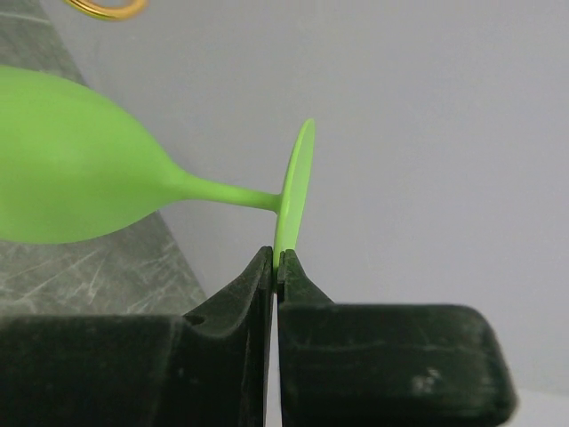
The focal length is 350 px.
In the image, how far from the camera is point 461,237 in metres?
0.357

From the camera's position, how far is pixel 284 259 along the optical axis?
12.4 centimetres

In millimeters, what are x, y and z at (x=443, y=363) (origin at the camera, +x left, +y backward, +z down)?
(-14, -31, 14)

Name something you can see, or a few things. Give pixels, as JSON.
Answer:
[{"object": "green glass", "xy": [71, 177]}]

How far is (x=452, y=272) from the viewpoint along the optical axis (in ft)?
1.263

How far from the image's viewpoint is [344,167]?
14.24 inches

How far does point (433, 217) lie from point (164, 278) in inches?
15.04

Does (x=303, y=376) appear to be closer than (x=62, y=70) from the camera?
Yes

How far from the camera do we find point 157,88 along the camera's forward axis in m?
0.386

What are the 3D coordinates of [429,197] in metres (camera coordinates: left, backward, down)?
(-0.138, -0.346, -0.013)

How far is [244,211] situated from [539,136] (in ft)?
1.044

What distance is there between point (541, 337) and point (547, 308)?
48mm

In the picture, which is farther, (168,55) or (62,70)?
(62,70)

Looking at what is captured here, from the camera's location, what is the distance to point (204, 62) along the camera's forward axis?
0.349 metres

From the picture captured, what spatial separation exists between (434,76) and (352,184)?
129 millimetres

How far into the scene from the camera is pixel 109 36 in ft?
1.201

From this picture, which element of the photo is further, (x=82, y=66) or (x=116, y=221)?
(x=82, y=66)

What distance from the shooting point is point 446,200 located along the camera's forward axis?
0.342m
